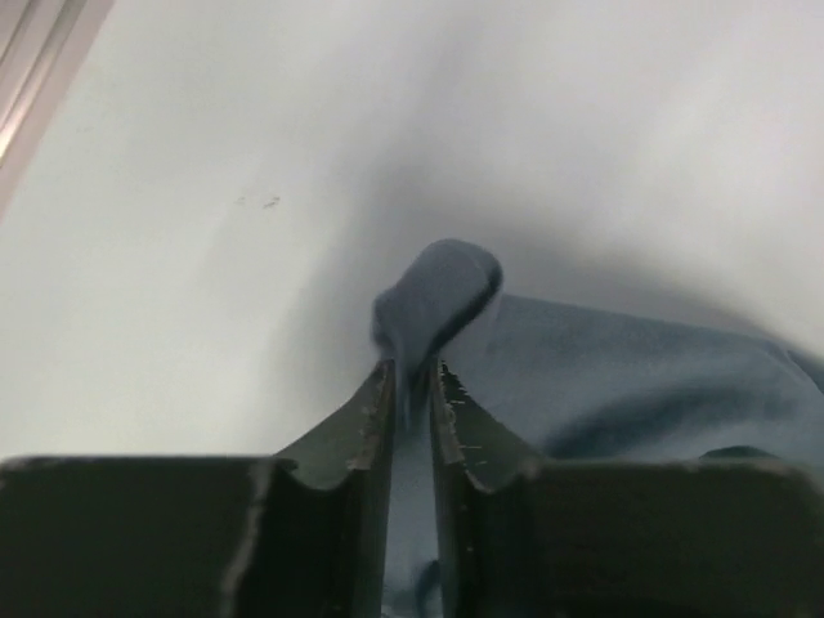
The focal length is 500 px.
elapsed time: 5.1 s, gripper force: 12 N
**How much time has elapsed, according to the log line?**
5.1 s

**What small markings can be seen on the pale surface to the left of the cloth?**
Small dark specks

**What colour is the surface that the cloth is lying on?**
White

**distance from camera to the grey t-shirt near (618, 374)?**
The depth at the grey t-shirt near (618, 374) is 21.7 cm.

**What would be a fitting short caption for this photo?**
Gripper over crumpled fabric

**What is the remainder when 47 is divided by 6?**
5

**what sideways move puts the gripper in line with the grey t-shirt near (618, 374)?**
With respect to the gripper tips, the lateral displacement of the grey t-shirt near (618, 374) is 8.9 cm right.

